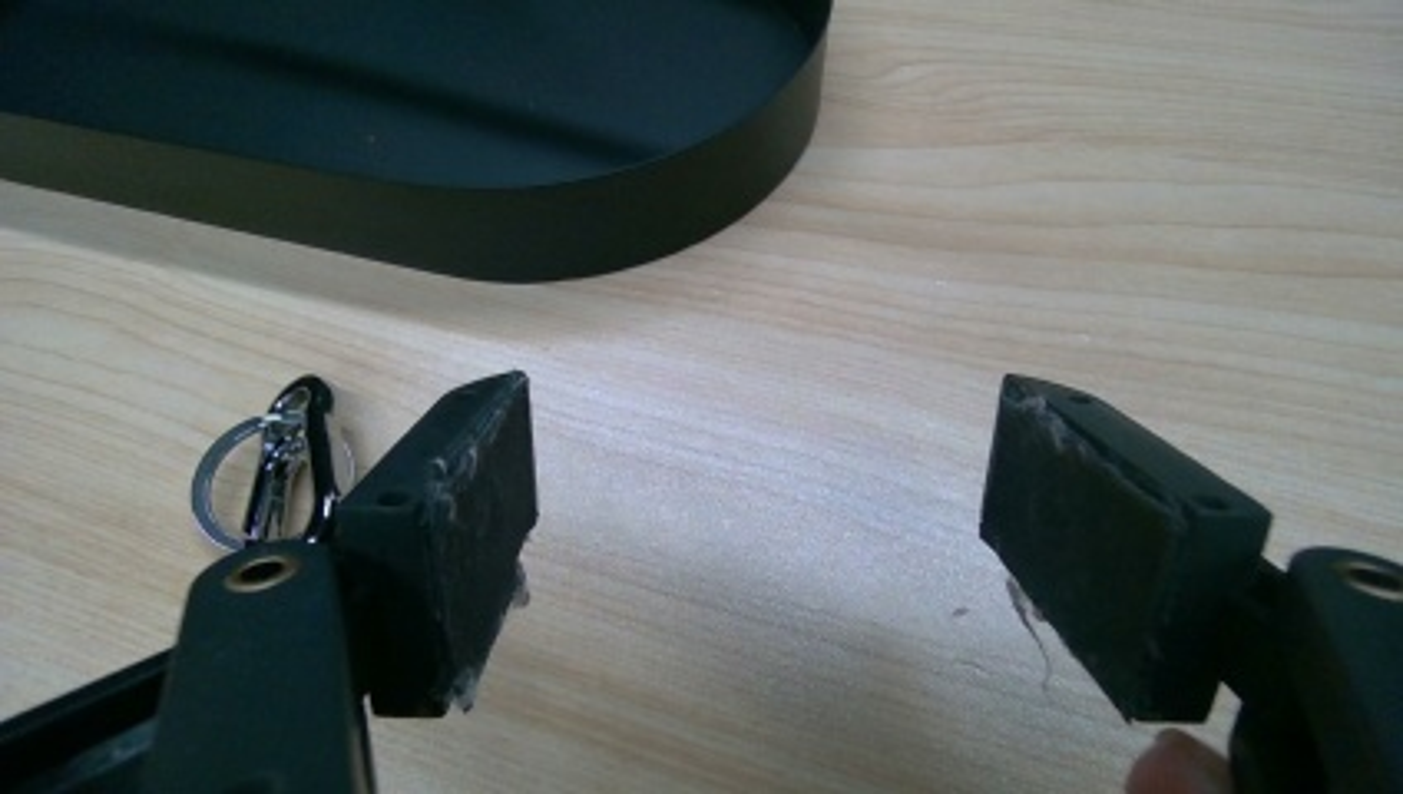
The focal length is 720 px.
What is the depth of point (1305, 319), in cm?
15.9
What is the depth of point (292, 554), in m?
0.068
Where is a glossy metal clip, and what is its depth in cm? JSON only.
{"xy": [296, 425], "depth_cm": 14.6}
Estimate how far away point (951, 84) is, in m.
0.208
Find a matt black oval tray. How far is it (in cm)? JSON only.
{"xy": [481, 140], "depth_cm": 20.1}
